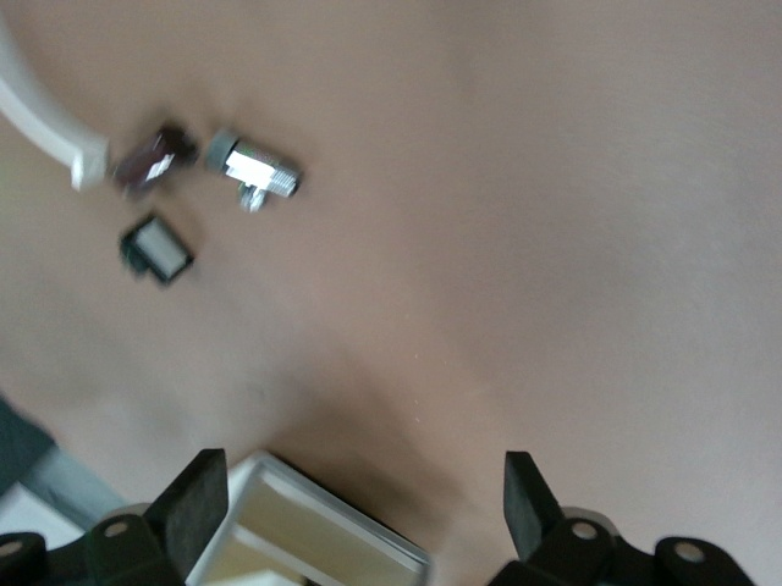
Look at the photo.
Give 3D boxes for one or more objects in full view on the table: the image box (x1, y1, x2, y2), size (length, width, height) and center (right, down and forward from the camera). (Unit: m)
dark brown object: [114, 123, 199, 194], [0.057, 0.026, 0.028], [-0.157, -0.091, 0.321] m

